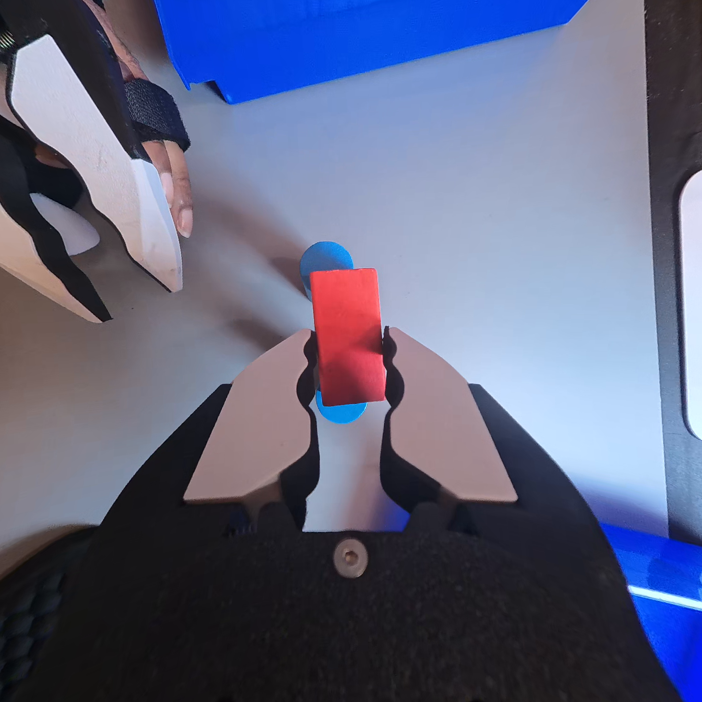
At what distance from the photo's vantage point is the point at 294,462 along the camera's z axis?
0.228 ft

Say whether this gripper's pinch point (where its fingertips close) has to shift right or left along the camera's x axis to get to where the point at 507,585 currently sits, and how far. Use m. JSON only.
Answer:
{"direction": "right", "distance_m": 0.025}

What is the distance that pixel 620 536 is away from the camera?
0.221m

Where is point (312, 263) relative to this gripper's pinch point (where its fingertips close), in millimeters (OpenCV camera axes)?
(-21, -39, 15)

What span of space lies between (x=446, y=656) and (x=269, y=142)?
268mm

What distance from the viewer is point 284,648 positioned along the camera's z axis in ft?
0.132

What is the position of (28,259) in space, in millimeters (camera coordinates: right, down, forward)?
(-139, -40, 127)

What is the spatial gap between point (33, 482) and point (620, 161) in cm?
50.2

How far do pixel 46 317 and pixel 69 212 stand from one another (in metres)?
0.086

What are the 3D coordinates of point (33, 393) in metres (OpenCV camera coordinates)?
(-0.222, 0.030, 0.206)

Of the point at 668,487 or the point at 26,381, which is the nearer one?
the point at 26,381

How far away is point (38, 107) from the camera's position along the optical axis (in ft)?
0.357

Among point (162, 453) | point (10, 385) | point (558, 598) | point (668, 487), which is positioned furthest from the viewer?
point (668, 487)

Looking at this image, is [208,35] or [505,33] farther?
[505,33]

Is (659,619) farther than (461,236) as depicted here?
Yes

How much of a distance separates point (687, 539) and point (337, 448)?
1.029ft

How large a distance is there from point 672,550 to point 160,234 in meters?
0.394

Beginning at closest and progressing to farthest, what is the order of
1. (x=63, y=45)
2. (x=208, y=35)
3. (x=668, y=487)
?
1. (x=63, y=45)
2. (x=208, y=35)
3. (x=668, y=487)

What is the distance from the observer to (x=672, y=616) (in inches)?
9.97

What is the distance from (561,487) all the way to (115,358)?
259 mm

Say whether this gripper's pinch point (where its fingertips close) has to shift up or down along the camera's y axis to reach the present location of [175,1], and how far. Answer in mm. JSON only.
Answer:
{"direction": "up", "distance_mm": 151}

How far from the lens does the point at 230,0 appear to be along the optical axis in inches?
5.54

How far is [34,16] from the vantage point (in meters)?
0.100

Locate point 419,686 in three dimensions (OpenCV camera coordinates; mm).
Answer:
(9, 43, 37)

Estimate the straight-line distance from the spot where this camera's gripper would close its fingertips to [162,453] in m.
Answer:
0.092

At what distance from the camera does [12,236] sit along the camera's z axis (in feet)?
0.404

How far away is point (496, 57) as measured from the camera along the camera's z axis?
0.731ft
